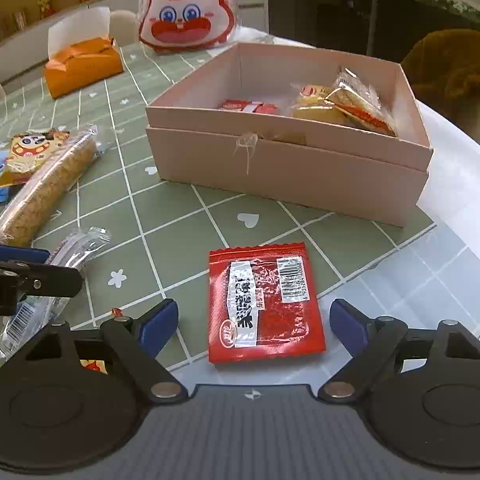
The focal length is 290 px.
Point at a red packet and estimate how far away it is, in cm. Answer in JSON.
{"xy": [263, 297], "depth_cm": 16.3}
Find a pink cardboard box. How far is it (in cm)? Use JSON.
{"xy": [357, 173], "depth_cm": 17.6}
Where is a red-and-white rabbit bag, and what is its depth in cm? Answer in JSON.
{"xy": [186, 6], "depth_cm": 43.7}
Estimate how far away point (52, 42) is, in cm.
38.3
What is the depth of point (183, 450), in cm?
3.9
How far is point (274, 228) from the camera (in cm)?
20.2
